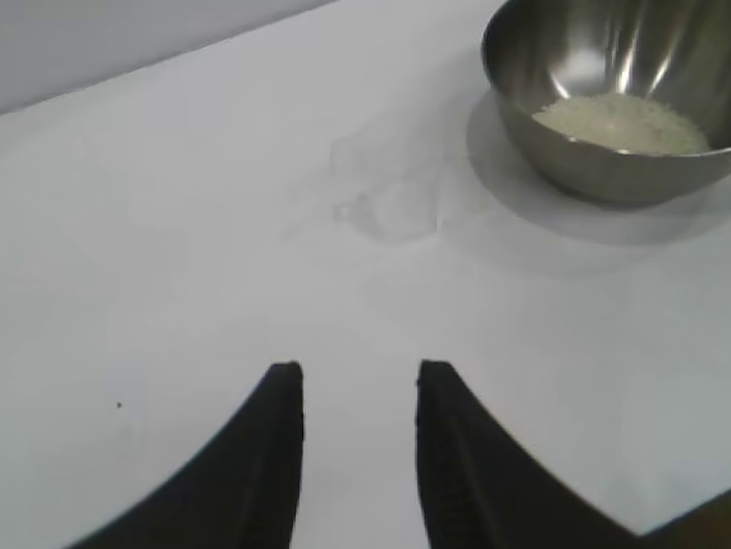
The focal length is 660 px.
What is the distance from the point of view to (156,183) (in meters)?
0.551

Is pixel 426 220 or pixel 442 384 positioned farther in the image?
pixel 426 220

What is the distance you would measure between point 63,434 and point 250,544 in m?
0.402

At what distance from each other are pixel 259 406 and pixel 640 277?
398 millimetres

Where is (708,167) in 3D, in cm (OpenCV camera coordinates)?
(20.1, -6.3, 39.1)

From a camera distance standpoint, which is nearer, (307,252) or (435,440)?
(435,440)

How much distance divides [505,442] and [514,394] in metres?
0.325

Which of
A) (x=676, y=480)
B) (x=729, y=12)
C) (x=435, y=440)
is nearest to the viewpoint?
(x=435, y=440)

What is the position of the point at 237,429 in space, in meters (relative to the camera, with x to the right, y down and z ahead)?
(-0.018, 0.022, 0.095)

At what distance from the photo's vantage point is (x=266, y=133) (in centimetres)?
57.4

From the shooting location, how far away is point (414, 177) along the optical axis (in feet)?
1.727

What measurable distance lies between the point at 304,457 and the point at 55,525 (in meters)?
0.150

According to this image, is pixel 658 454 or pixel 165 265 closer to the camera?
pixel 658 454

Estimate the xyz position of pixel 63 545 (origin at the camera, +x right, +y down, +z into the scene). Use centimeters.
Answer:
(-17.4, 15.6, 38.6)

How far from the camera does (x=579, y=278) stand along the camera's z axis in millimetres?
450

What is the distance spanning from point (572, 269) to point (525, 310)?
0.048 m

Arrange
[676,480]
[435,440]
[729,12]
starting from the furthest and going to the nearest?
[729,12], [676,480], [435,440]

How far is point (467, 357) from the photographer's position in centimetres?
42.4

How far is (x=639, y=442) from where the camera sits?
0.379 m

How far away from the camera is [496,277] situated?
18.06 inches

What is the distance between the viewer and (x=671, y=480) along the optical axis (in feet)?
1.200

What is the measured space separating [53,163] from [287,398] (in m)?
0.555

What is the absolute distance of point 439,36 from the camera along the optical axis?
2.072 ft
